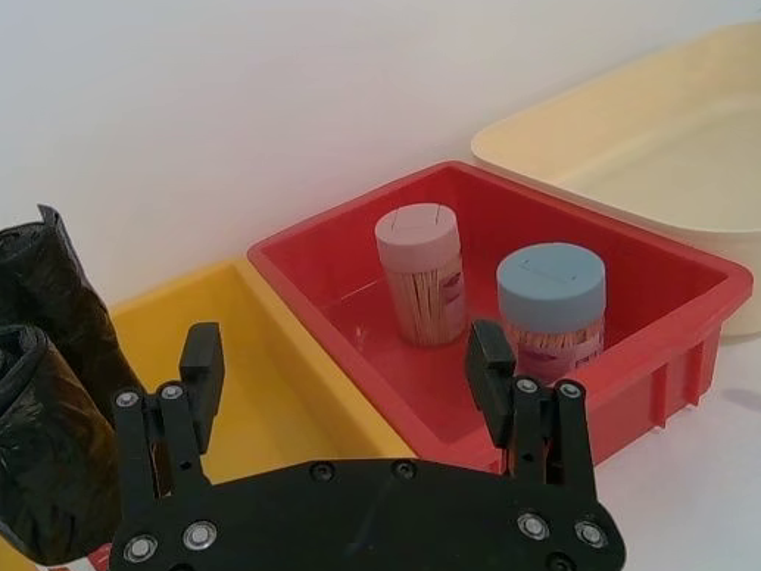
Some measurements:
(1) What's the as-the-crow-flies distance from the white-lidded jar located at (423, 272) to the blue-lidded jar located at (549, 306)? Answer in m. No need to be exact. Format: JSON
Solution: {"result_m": 0.10}
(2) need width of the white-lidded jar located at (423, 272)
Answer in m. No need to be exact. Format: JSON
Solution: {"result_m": 0.05}
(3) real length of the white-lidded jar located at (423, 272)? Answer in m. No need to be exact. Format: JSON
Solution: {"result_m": 0.09}
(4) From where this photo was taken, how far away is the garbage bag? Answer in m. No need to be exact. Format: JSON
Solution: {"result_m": 0.16}
